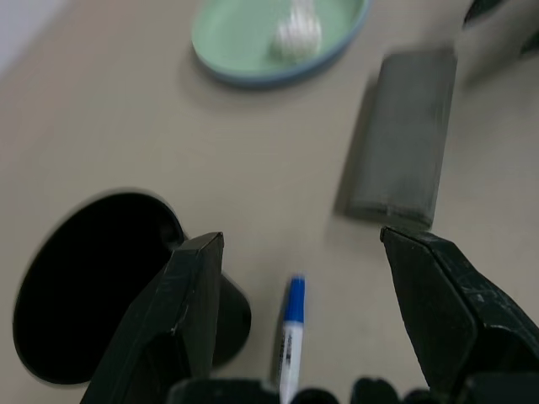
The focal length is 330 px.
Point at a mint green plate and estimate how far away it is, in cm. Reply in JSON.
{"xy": [232, 29], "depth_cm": 37.7}
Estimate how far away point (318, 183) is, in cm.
26.3
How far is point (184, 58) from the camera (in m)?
0.380
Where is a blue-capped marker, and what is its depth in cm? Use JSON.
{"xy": [295, 315], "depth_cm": 20.8}
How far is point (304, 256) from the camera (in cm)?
23.9
